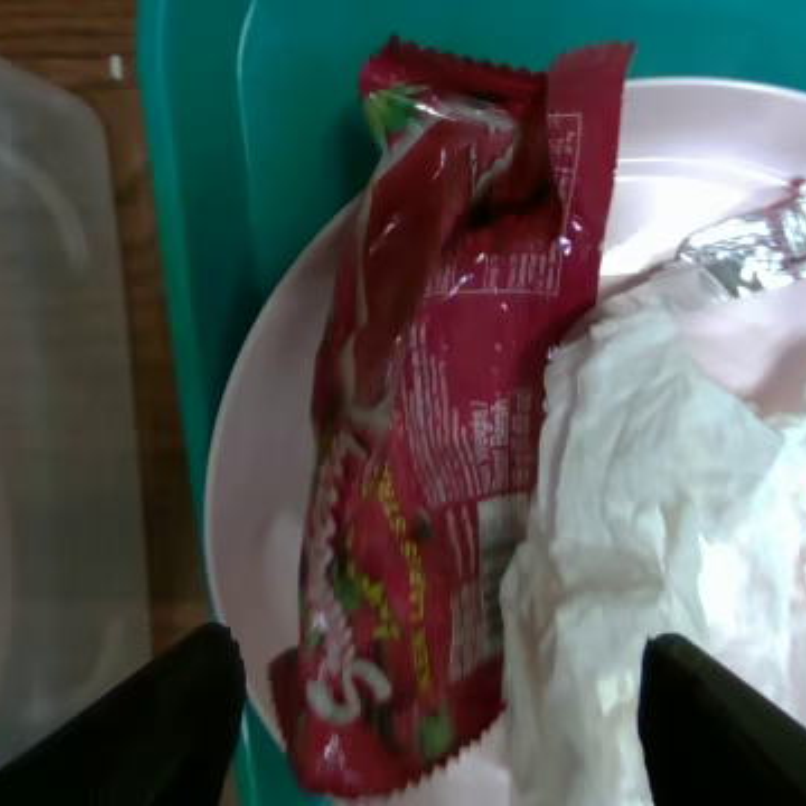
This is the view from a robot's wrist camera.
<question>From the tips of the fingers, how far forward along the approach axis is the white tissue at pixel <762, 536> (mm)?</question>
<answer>Approx. 59 millimeters.</answer>
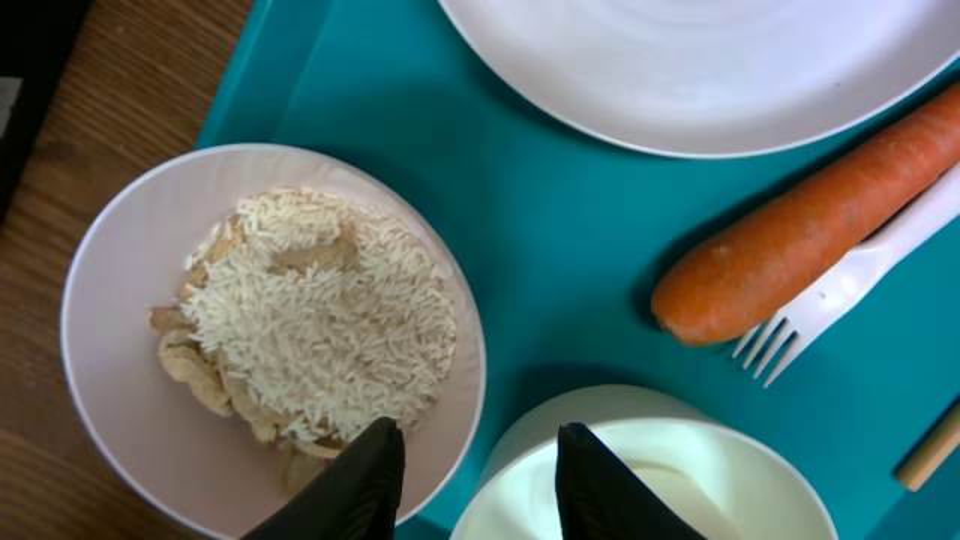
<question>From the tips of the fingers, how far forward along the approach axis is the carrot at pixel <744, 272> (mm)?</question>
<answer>Approx. 60 millimeters.</answer>
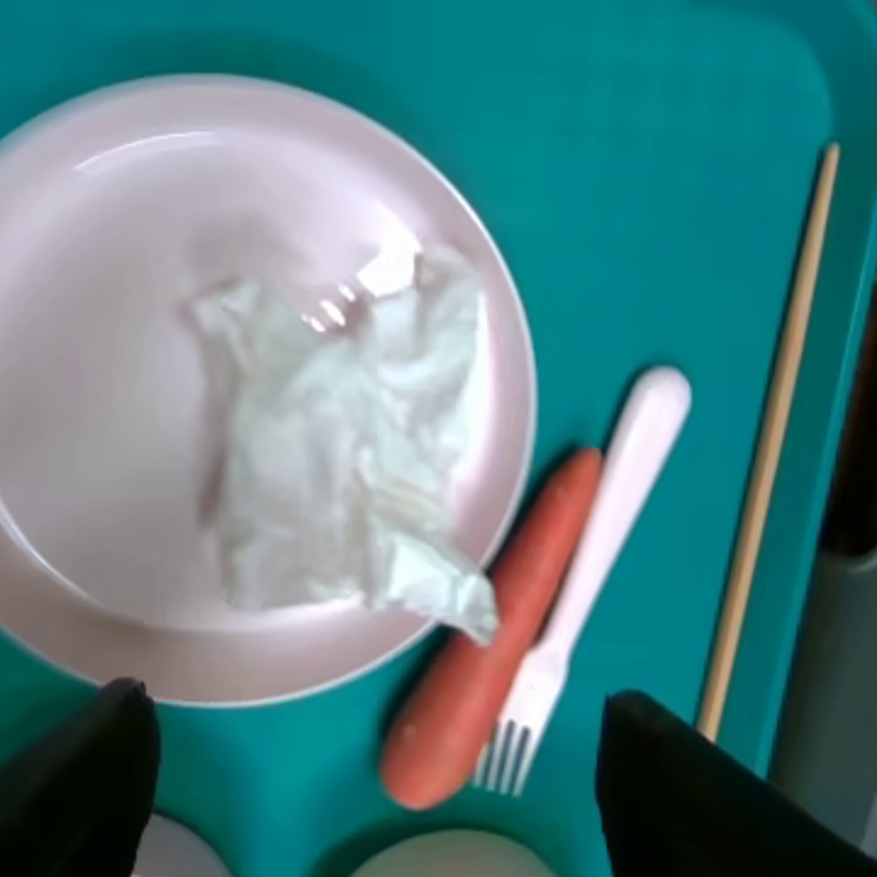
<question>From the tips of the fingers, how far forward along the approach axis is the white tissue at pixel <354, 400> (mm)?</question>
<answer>Approx. 154 millimeters.</answer>
